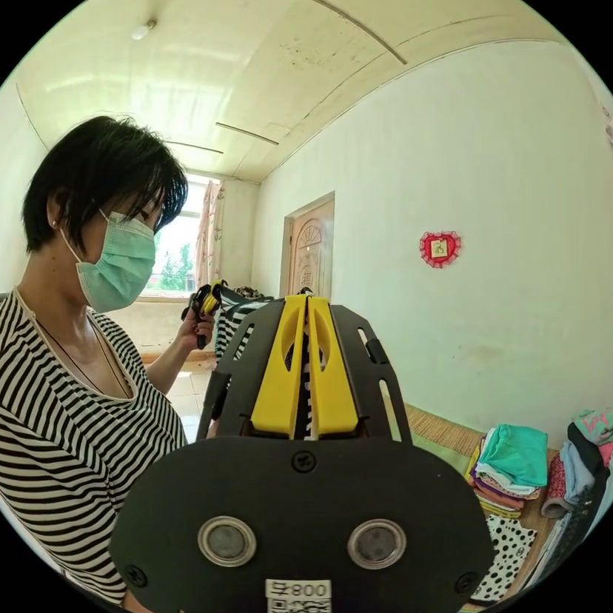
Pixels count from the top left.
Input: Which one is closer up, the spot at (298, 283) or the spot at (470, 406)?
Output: the spot at (470, 406)
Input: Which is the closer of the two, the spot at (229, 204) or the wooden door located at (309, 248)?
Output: the wooden door located at (309, 248)
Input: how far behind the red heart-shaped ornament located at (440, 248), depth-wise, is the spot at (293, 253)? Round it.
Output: 150 cm
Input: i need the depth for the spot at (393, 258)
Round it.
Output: 138 cm
